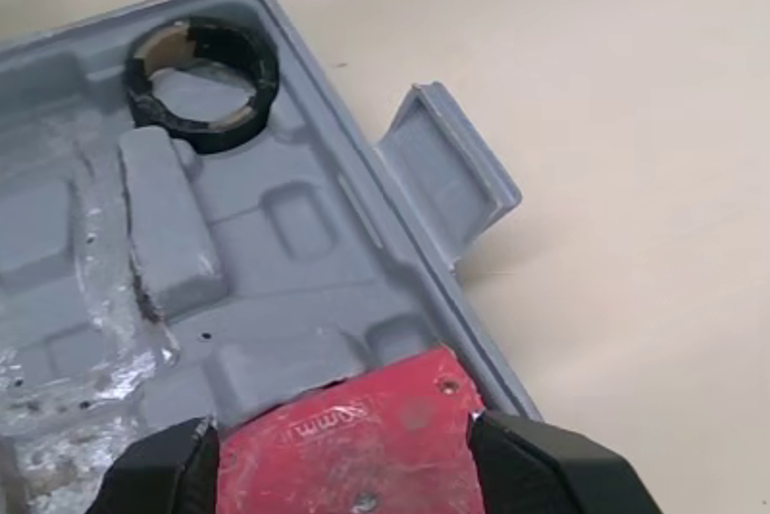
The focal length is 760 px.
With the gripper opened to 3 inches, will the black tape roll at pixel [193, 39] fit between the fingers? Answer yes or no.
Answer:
Yes
